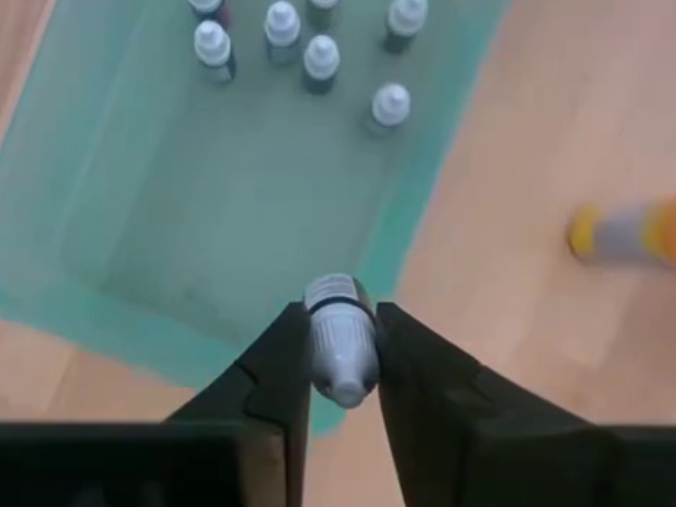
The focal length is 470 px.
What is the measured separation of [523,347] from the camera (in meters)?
0.29

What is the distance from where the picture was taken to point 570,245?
286 mm

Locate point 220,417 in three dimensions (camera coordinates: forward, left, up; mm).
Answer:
(58, 15, -21)

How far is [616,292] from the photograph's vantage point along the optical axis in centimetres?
29.0

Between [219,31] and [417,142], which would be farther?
[417,142]

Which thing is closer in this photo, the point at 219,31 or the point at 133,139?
the point at 219,31

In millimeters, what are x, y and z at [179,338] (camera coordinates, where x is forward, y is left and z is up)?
(266, 92, -49)

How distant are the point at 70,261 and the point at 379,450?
21.1cm

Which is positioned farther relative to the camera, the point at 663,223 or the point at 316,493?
the point at 316,493

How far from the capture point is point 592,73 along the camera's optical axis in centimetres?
28.6

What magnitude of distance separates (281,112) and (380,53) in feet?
0.22

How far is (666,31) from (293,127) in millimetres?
220

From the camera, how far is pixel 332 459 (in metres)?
0.28

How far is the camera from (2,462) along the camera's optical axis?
1.31 inches

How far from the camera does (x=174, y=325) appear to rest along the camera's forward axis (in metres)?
0.27

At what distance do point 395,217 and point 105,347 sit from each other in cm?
18.4

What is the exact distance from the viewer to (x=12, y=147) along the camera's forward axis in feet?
0.83
